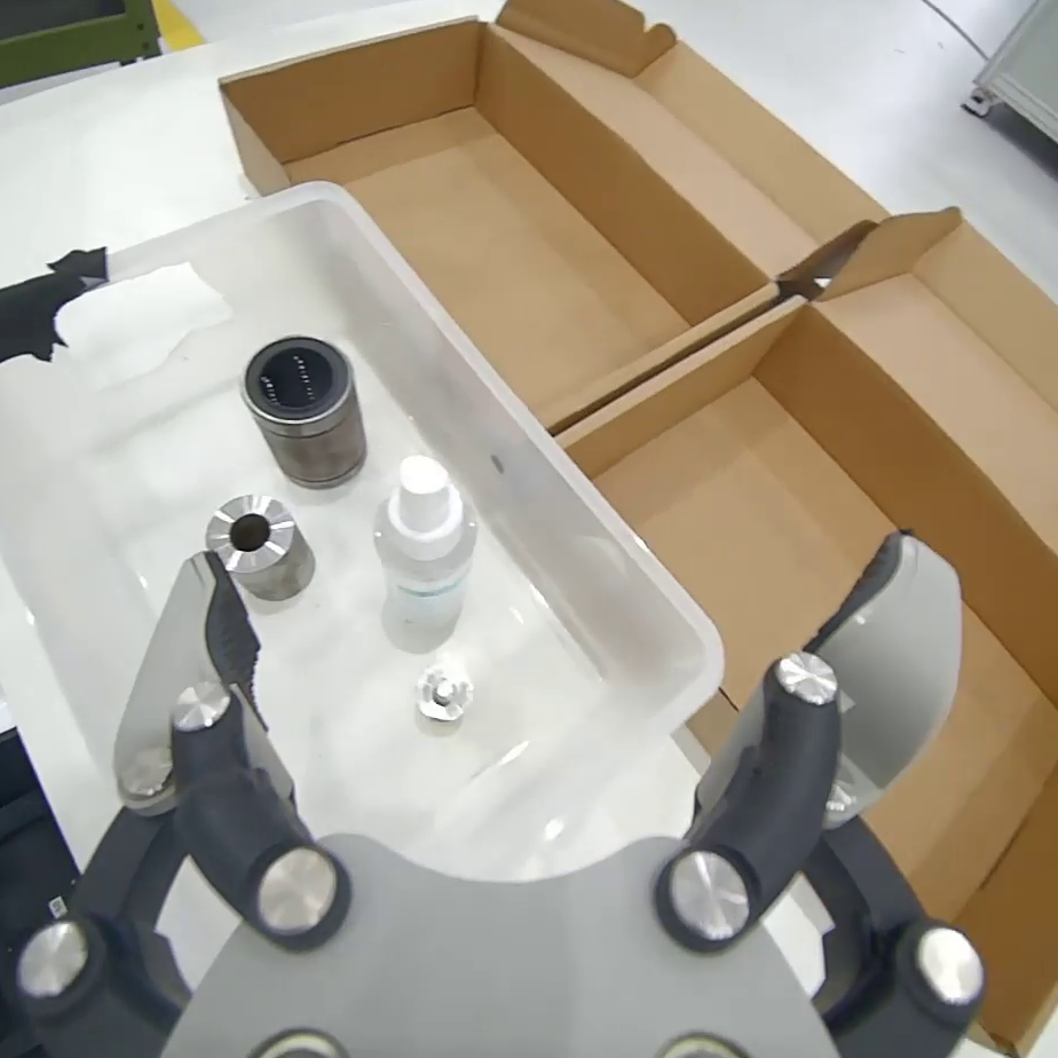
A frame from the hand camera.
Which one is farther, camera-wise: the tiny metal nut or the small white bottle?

The tiny metal nut.

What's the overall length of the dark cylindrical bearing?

79 millimeters.

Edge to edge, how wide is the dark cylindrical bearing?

47 millimeters.

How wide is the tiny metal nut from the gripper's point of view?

28 millimeters.

